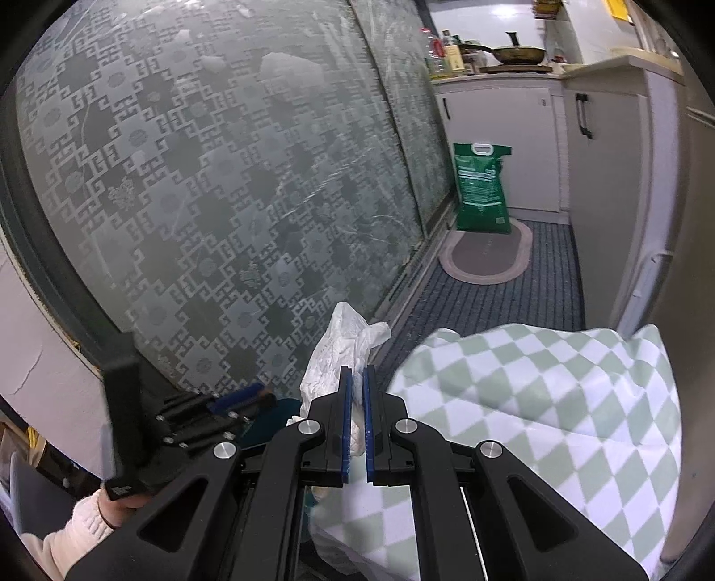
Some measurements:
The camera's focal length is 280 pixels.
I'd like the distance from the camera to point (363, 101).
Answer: ~23.8 in
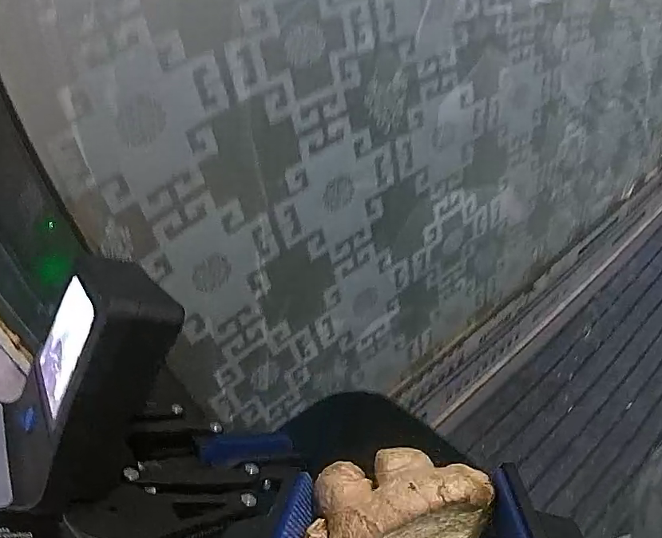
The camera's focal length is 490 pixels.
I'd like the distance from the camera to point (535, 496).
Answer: ~21.1 in
